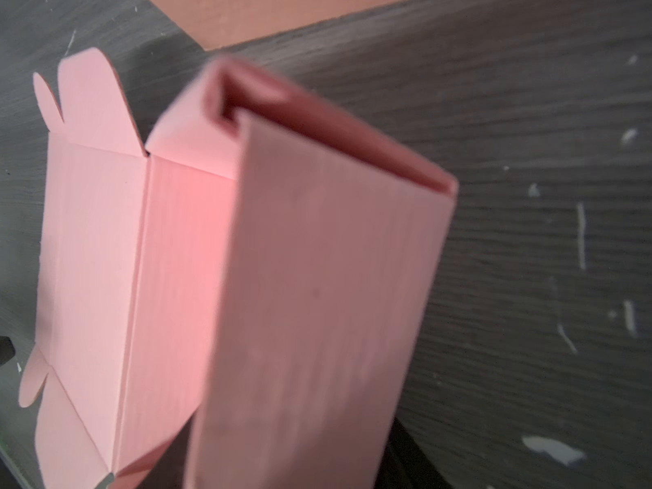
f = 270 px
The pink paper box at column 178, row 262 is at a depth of 11.7 centimetres.
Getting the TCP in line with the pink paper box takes 4.7 centimetres left and 2.9 centimetres up.
